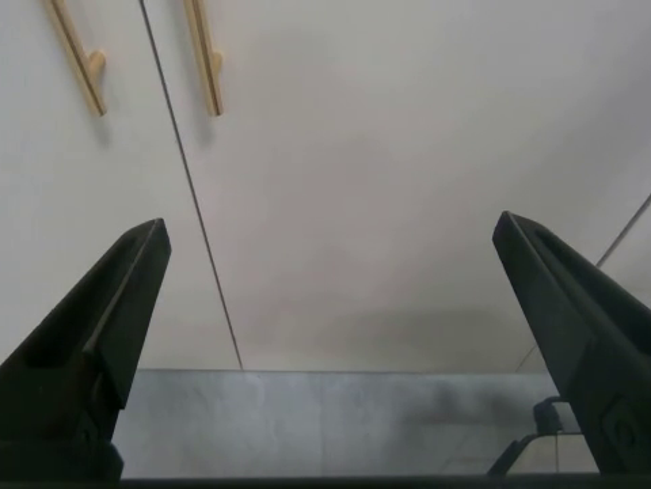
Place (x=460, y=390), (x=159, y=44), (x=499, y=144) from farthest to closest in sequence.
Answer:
(x=460, y=390) > (x=499, y=144) > (x=159, y=44)

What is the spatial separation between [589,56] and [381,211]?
7.19 inches

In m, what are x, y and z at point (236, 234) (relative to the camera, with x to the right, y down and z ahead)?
(-0.085, -0.010, 0.417)

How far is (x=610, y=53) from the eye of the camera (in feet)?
0.932

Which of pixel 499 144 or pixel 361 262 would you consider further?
pixel 361 262

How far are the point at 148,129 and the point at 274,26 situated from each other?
125mm

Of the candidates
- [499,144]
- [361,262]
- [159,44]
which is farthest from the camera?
[361,262]

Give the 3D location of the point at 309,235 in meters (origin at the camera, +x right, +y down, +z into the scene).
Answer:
(-0.015, -0.009, 0.420)

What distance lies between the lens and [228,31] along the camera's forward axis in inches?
10.48

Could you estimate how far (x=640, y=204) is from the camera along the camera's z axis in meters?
0.392

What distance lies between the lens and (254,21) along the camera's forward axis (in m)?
0.262

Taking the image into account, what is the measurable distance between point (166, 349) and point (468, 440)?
0.504 m

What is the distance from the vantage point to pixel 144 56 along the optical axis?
0.277 m

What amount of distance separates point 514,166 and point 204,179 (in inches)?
9.85

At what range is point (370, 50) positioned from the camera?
27.8 cm

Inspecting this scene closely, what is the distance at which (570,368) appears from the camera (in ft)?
0.316

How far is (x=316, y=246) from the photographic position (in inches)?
17.04

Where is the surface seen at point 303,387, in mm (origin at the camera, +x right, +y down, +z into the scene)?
(-42, 259, 795)

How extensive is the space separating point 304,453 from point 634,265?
54.0 centimetres

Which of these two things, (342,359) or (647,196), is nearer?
(647,196)

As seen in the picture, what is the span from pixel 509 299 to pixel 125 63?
45.0cm

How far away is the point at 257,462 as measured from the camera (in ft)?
2.334

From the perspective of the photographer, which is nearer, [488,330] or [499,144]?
[499,144]
